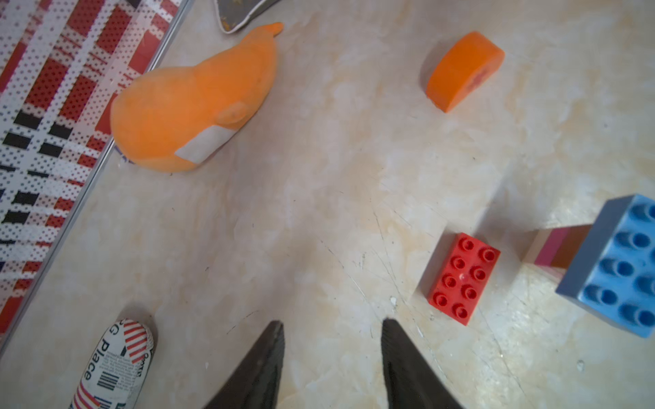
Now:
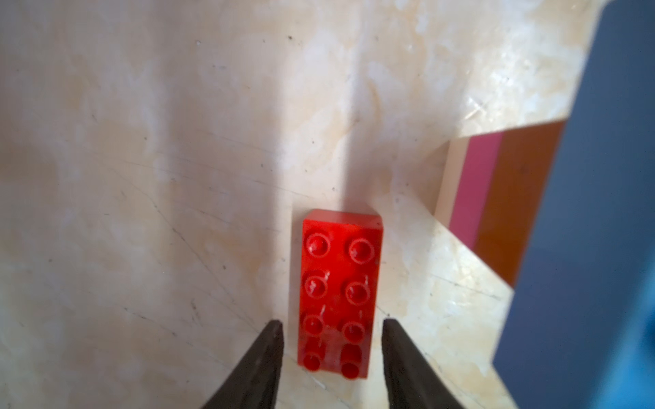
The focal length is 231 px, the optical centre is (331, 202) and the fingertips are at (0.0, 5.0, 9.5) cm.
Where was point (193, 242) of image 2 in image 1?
[382, 223]
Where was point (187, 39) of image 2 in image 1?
[424, 140]
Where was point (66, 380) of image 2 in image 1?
[256, 267]
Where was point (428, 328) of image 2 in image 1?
[501, 323]
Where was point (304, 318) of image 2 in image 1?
[445, 277]
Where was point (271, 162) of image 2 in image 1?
[442, 203]
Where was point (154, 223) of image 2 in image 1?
[365, 206]
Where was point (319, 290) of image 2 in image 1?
[460, 266]
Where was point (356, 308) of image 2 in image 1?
[476, 282]
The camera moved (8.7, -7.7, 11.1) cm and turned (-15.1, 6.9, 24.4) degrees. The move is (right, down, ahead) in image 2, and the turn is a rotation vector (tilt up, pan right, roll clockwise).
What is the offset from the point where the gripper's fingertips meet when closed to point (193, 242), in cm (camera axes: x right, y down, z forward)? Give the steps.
In image 1: (382, 223)
Lens distortion: small
Without the rotation = (382, 223) rotated by (15.1, -6.9, -24.4) degrees = (346, 146)
Shift in x = 346 - 193 = 153 px
Pixels from centre = 346 - 331 = 15 px
Depth = (focal length * move right - pixels from centre * move ahead) / shift = (231 * 8.7 - 15 * 11.1) / 153 = (2009.7 - 166.5) / 153 = 1843.2 / 153 = 12.0 cm
Right of the camera = (x - centre x) * depth / focal length = (193 - 331) * 12.0 / 231 = -7.2 cm
Down from the camera = (y - centre y) * depth / focal length = (242 - 202) * 12.0 / 231 = 2.1 cm
From the fingertips = (right, down, depth) - fingertips = (-7.2, 2.1, 12.0) - (0.0, 5.0, 9.5) = (-7.2, -2.9, 2.5) cm
Would the fingertips close on that exact spot? no
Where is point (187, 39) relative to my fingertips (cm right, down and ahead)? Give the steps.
In image 1: (424, 140)
Lens distortion: small
Without the rotation = (424, 140) rotated by (15.1, -6.9, -24.4) degrees = (354, 41)
Shift in x = 354 - 187 = 167 px
Pixels from centre = 354 - 331 = 23 px
Depth = (focal length * move right - pixels from centre * move ahead) / shift = (231 * 8.7 - 23 * 11.1) / 167 = (2009.7 - 255.3) / 167 = 1754.4 / 167 = 10.5 cm
Right of the camera ≈ -6.6 cm
Down from the camera ≈ -7.0 cm
From the fingertips = (right, down, depth) - fingertips = (-6.6, -7.0, 10.5) - (0.0, 5.0, 9.5) = (-6.6, -12.0, 1.0) cm
Would the fingertips close on that exact spot? no
